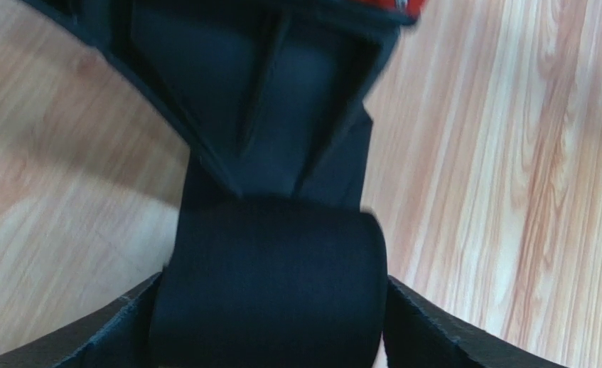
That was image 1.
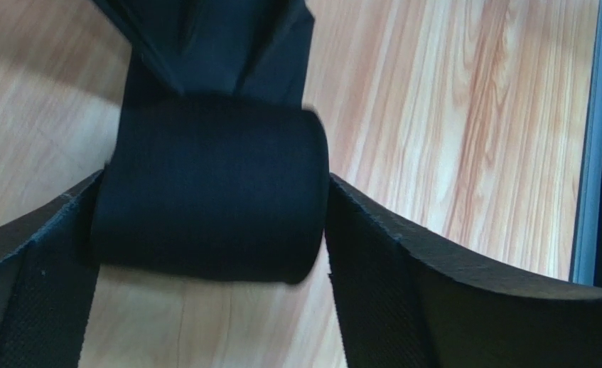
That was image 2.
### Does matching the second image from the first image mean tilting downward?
yes

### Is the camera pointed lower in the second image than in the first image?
yes

